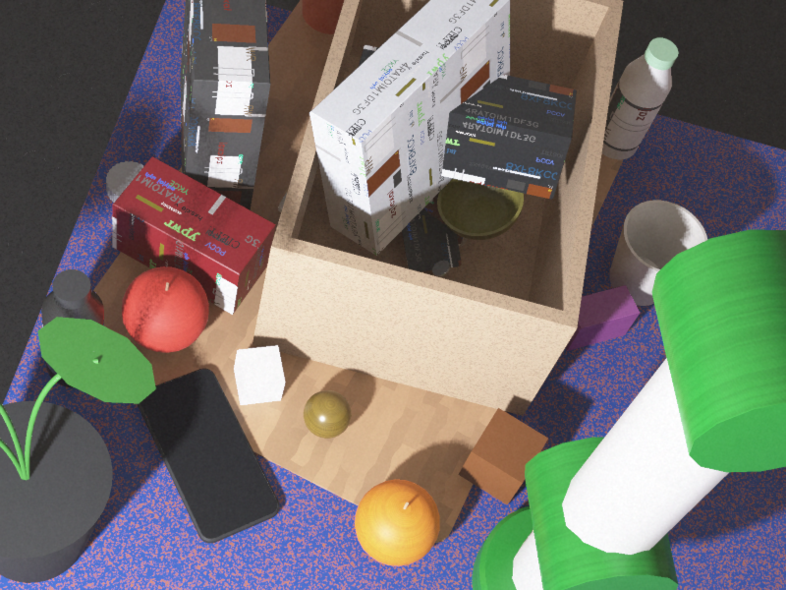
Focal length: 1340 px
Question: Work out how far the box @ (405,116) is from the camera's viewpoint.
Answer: 1.12 meters from the camera.

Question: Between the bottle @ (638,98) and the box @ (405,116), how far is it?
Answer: My estimate is 0.32 meters.

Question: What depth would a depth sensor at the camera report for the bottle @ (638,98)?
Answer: Approximately 1.34 meters.

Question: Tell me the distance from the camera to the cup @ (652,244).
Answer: Its depth is about 1.35 meters.

